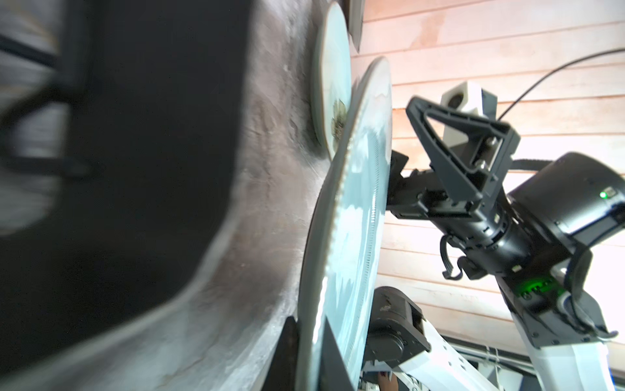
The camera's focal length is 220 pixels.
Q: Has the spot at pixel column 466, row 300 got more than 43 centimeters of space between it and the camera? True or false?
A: true
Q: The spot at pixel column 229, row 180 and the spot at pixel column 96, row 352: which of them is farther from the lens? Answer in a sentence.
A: Of the spot at pixel column 229, row 180 and the spot at pixel column 96, row 352, the one farther from the camera is the spot at pixel column 229, row 180.
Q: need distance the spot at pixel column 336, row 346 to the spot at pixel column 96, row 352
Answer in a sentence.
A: In the real scene, the spot at pixel column 336, row 346 and the spot at pixel column 96, row 352 are separated by 8.6 centimeters, point to point.
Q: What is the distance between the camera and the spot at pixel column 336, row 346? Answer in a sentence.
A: From where the picture was taken, the spot at pixel column 336, row 346 is about 7.4 centimeters away.
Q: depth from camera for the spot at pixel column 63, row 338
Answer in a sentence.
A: The spot at pixel column 63, row 338 has a depth from the camera of 7.0 centimeters.
